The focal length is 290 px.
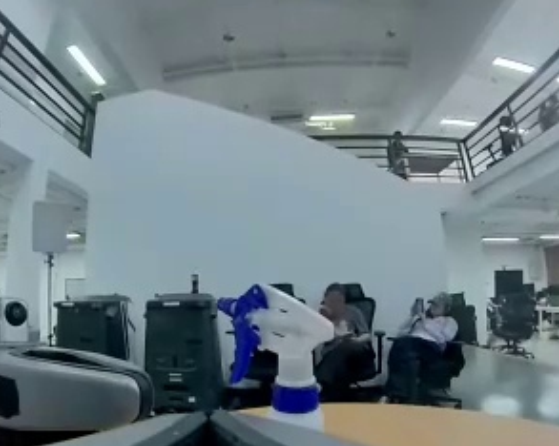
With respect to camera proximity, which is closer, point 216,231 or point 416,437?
point 416,437

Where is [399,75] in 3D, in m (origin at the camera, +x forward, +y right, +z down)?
(5.315, 2.323, -2.822)

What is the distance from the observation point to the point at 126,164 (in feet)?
8.612

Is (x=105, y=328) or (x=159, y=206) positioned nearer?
(x=105, y=328)

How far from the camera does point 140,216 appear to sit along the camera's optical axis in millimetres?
2470

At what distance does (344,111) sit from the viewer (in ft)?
20.974

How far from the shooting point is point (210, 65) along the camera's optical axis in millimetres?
4984

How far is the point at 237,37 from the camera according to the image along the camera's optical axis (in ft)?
14.631

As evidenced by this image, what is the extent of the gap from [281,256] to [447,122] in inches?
210.81

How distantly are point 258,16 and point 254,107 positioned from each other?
7.047 feet

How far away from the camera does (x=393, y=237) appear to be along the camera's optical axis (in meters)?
2.635

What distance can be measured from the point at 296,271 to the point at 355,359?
88.9 centimetres

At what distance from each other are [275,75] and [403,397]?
535.4 cm

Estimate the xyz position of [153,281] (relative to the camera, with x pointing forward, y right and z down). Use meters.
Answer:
(2.298, -1.090, 0.491)

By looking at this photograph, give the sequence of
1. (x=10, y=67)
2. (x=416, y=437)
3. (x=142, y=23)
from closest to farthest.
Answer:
(x=416, y=437) < (x=10, y=67) < (x=142, y=23)

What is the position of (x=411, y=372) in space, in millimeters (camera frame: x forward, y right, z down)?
(1741, 924, 960)

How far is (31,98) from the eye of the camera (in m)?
2.012

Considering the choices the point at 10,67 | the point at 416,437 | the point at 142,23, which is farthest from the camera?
the point at 142,23

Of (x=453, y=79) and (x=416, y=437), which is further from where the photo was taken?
(x=453, y=79)

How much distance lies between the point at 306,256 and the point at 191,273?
1002 mm

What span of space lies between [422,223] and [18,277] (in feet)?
11.811

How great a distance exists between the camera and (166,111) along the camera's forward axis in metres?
2.851

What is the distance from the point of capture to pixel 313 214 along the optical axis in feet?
8.610
